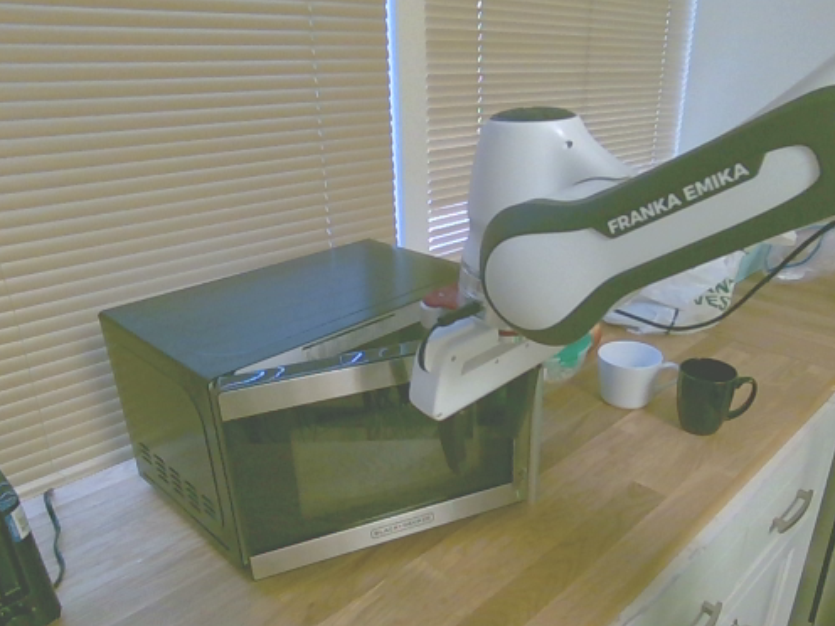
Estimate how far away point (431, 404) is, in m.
0.58
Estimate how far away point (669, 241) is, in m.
0.39
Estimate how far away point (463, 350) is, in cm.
56.6
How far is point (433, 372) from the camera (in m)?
0.57
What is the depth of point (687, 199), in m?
0.37
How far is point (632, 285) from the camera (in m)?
0.41
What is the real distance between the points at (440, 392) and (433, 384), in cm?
0.9
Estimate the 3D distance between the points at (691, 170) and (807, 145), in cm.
5.7
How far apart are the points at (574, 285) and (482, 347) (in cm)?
17.9
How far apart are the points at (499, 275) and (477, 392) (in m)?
0.19
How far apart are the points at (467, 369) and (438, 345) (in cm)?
4.1
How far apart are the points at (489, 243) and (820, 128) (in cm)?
20.7
